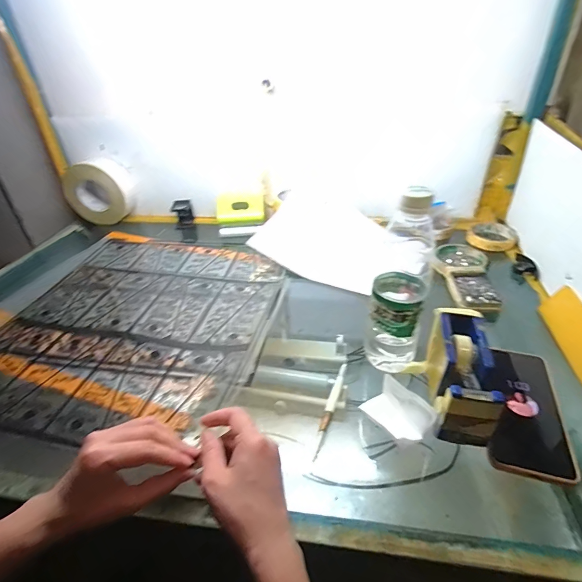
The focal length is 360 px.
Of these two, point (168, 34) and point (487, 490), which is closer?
point (487, 490)

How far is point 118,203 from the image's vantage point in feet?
3.00

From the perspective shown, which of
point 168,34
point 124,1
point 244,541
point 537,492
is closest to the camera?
point 244,541

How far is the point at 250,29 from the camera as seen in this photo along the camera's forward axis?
0.71 m

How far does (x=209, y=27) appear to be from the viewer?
66.2 centimetres

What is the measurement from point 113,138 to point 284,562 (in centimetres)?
87.6

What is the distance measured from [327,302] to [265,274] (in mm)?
144

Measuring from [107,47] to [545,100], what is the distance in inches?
29.92

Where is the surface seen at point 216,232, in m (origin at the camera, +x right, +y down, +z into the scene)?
(-0.169, -0.133, 0.821)

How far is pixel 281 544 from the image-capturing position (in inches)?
11.14

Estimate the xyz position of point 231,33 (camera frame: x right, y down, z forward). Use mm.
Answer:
(-114, -492, 694)

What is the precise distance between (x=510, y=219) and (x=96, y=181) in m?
0.93

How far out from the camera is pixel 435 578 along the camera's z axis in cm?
35.0

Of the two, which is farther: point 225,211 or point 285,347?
point 225,211

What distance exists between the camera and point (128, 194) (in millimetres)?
904

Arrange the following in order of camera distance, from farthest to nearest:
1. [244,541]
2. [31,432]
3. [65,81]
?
[65,81], [31,432], [244,541]

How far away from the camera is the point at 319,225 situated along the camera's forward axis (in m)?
0.75

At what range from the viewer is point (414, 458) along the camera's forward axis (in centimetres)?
53.7

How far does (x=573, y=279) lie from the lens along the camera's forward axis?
20.24 inches

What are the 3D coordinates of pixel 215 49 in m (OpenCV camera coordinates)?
(-0.148, -0.473, 0.710)

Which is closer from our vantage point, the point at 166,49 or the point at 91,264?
the point at 166,49

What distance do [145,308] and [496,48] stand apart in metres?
0.76

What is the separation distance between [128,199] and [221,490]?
80.8cm
